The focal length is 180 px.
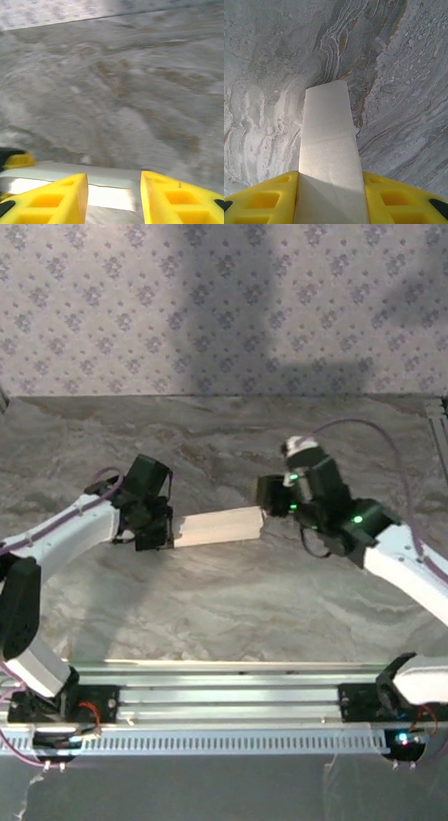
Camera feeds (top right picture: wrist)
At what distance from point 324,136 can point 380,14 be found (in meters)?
0.086

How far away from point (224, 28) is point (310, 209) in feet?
0.326

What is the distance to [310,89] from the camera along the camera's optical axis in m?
0.129

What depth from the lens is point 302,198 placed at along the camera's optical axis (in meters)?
0.075

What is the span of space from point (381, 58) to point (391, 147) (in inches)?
5.19

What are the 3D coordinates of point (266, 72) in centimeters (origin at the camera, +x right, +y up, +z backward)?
(-4.6, 2.6, -11.8)

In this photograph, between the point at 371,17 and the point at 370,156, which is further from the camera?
the point at 370,156

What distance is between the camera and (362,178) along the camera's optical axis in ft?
0.257

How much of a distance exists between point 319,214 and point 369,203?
20 millimetres

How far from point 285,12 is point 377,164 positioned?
0.216 meters

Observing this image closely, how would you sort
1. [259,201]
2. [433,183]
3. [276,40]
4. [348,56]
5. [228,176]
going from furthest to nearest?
[433,183], [228,176], [348,56], [276,40], [259,201]

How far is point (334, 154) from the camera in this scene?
0.285 feet

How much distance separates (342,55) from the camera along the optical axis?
129 mm

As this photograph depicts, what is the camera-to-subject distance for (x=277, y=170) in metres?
0.189

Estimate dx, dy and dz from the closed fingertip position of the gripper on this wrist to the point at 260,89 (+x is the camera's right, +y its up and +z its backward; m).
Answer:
(-0.049, 0.051, -0.031)

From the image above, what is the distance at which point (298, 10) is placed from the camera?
101mm

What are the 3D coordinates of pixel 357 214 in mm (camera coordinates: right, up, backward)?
(8, -38, -67)

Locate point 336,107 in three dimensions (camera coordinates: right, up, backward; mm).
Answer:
(0, 3, -110)

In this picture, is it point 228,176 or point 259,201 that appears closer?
point 259,201

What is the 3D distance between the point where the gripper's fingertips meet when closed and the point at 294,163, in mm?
108

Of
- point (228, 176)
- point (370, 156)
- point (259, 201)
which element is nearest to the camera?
point (259, 201)

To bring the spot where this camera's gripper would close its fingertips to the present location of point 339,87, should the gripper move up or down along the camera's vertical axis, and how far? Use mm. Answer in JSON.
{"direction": "up", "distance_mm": 52}

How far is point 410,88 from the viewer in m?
0.175

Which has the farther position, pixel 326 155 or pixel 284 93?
pixel 284 93

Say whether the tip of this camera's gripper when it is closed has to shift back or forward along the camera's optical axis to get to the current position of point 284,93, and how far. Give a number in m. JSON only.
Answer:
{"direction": "forward", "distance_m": 0.040}

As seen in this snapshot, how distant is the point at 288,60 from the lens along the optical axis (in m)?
0.117

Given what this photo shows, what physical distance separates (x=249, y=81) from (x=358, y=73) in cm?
7.9
